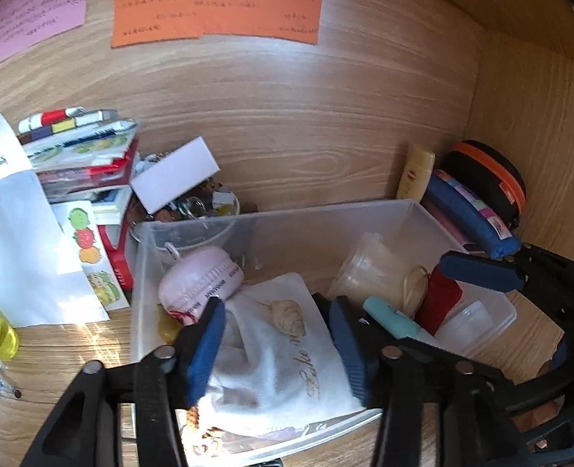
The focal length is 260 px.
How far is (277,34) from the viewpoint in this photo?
20.2 centimetres

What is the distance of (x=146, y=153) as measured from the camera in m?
0.23

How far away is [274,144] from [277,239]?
0.12 m

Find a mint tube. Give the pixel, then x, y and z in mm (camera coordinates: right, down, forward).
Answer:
(390, 316), at (69, 55, 154)

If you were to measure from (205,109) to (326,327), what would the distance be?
226 mm

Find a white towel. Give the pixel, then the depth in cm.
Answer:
(279, 361), 11.4 cm

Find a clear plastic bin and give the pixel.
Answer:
(367, 211)

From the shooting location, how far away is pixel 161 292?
14.6cm

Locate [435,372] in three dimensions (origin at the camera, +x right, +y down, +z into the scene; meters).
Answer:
(0.051, 0.047, 0.067)

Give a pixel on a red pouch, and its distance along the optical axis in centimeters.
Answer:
(438,298), 15.4 centimeters

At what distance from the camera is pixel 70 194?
130mm

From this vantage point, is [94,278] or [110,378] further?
[94,278]

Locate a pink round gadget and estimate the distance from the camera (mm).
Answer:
(202, 279), 149 mm

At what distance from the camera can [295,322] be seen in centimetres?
14.0

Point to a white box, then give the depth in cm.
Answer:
(174, 173), 18.8 cm

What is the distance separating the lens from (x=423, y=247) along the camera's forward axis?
237mm

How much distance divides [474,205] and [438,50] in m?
0.23

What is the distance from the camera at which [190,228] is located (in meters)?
0.18

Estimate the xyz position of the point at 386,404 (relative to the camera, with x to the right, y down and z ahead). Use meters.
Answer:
(0.028, 0.047, 0.056)

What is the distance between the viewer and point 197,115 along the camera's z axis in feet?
0.75

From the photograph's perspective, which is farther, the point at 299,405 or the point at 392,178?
the point at 392,178

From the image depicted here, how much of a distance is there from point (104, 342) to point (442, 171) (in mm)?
481

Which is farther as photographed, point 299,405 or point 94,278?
point 94,278
